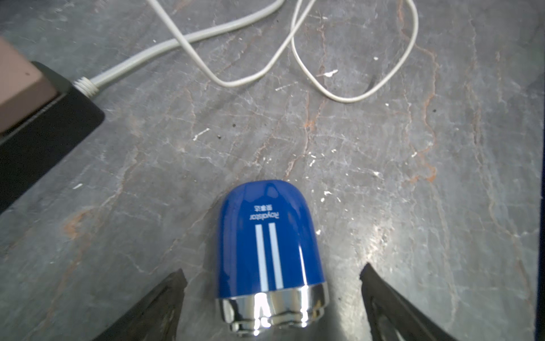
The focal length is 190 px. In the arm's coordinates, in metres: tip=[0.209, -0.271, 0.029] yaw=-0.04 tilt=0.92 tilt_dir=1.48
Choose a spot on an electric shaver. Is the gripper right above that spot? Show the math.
Electric shaver: pixel (270, 250)
Where the gripper would land: (271, 280)
Gap right in the image ≈ 0.000 m
Gap up in the image ≈ 0.012 m
Image right, in the arm's axes = (cos(yaw), sin(yaw)) = (cos(-0.04), sin(-0.04)) = (0.999, -0.040)
Image up, in the arm's axes = (-sin(yaw), cos(yaw)) = (0.040, 0.999)
Move = gap right × image right + gap up × image up = 0.000 × (0.999, -0.040) + 0.012 × (0.040, 0.999) = (0.000, 0.012) m
Goal = tip + move = (0.209, -0.271) + (0.000, 0.012) = (0.209, -0.259) m
Length of the move = √(0.000² + 0.012²) = 0.012 m
Lined up (within 0.02 m)? 0.012 < 0.02, so yes
